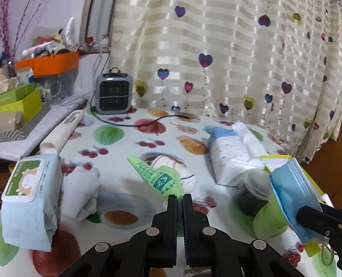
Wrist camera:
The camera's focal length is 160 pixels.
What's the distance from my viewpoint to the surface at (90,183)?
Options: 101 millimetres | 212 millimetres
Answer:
212 millimetres
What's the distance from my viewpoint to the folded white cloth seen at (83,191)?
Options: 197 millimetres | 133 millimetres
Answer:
197 millimetres
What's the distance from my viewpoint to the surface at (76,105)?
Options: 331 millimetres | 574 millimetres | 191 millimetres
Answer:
574 millimetres
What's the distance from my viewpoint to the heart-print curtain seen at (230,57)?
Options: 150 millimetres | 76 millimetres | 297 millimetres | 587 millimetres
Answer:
587 millimetres
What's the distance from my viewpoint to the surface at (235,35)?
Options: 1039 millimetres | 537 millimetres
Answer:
537 millimetres
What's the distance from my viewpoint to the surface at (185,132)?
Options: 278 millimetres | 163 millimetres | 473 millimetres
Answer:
473 millimetres
